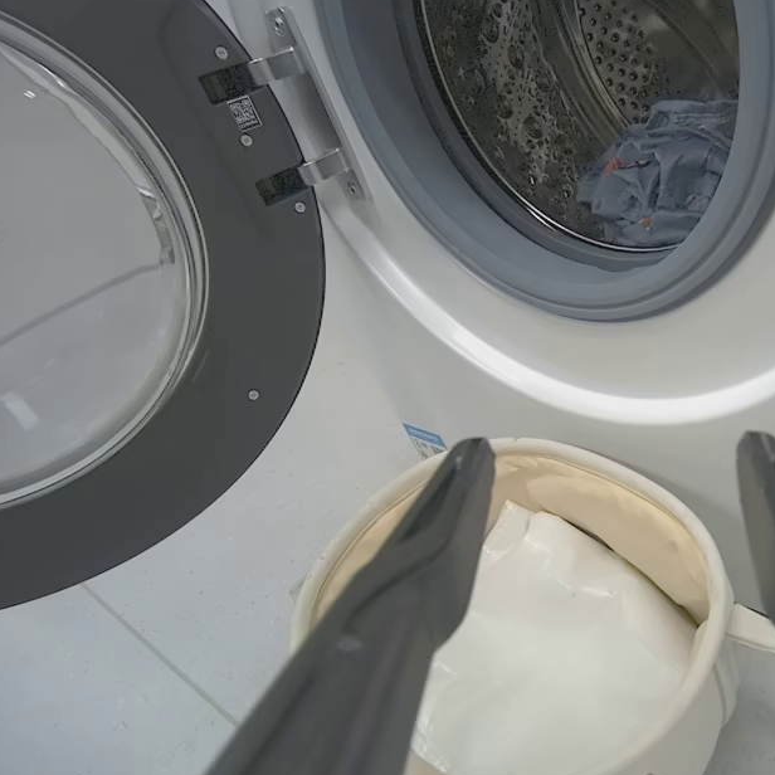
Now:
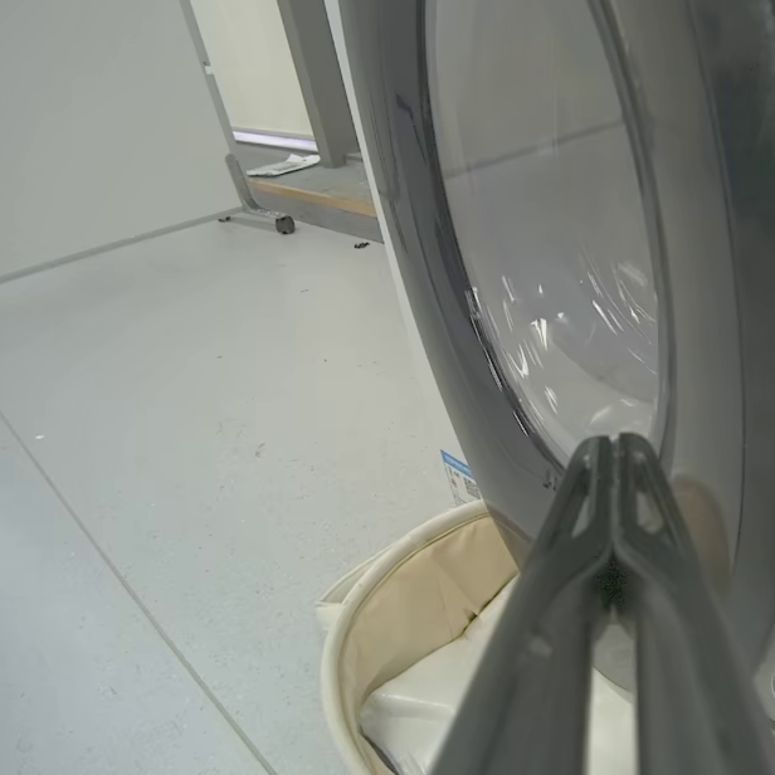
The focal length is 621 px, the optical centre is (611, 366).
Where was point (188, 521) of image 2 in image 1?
[177, 550]
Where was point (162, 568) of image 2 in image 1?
[158, 598]
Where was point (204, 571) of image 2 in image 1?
[198, 593]
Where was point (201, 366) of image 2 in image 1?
hidden
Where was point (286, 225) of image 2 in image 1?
hidden
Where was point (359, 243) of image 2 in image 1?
hidden
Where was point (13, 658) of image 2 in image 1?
[23, 713]
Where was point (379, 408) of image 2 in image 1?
[352, 405]
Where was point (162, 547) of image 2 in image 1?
[155, 579]
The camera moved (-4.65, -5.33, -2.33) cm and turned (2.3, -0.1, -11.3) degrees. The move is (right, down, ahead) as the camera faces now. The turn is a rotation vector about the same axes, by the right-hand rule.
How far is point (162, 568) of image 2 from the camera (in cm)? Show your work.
In image 1: (158, 598)
Lens distortion: too large to triangulate
Depth by eye ≈ 78.8 cm
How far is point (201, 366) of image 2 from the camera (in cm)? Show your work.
In image 1: hidden, so can't triangulate
Depth by eye ≈ 126.4 cm
